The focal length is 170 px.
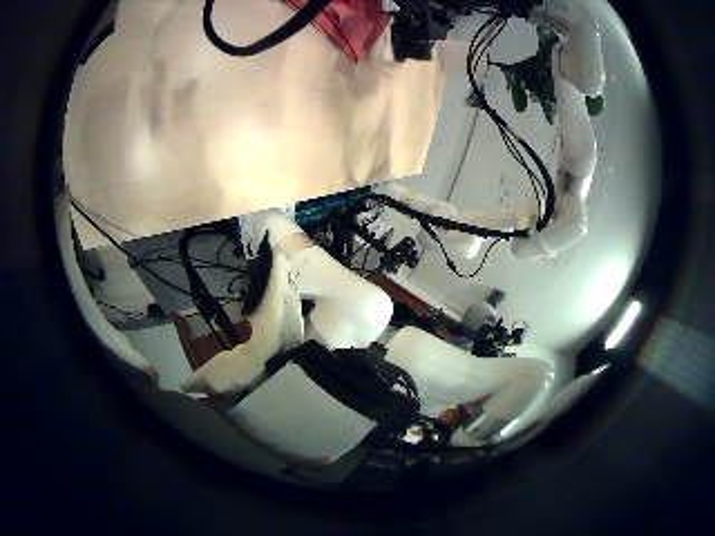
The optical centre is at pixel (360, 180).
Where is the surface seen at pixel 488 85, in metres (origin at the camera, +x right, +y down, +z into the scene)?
(0.926, -0.688, 0.924)

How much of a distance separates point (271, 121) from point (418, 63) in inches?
21.02

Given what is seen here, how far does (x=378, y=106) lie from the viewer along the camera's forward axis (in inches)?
17.10

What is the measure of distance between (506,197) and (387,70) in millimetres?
1206

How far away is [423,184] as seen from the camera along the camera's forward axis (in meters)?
1.376

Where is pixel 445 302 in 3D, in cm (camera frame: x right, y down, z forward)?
(82.5, 117.5, 129.0)

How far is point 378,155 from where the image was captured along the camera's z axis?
52.3cm

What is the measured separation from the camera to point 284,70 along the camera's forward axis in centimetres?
22.4

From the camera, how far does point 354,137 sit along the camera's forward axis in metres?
0.411

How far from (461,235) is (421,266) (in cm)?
124.1

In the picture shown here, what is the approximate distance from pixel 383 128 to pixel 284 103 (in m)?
0.307

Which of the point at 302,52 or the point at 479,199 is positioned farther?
the point at 479,199

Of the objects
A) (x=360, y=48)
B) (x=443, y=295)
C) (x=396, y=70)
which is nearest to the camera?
(x=360, y=48)

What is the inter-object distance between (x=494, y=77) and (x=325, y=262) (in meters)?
1.493

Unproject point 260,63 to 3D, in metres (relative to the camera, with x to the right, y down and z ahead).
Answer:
(-0.146, -0.171, 0.191)

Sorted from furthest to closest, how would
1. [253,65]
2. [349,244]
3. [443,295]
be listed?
[443,295] → [349,244] → [253,65]

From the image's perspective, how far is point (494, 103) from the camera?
0.929 metres

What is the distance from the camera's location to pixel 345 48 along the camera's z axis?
27.8 cm

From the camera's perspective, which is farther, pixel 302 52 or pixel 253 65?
pixel 302 52

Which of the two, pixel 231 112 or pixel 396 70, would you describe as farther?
pixel 396 70

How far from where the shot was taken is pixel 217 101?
0.170 metres

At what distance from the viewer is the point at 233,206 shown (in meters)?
0.243

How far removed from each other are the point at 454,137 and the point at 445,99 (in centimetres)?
30.5
